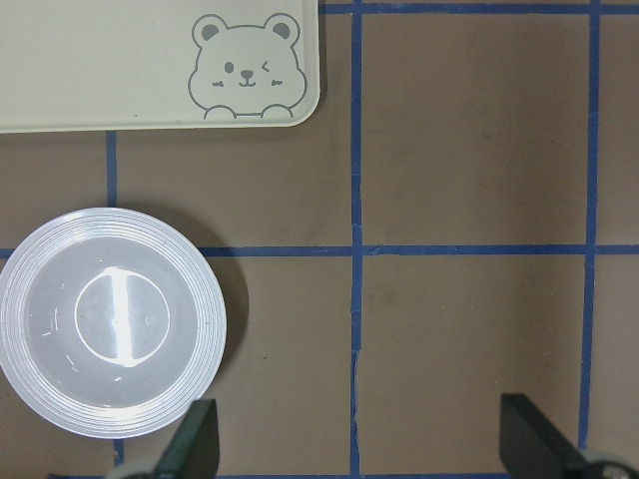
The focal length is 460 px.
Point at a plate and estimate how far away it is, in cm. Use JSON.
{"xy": [114, 314], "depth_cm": 47.0}
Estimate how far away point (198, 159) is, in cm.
46.5
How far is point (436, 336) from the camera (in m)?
0.48
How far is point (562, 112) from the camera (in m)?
0.47
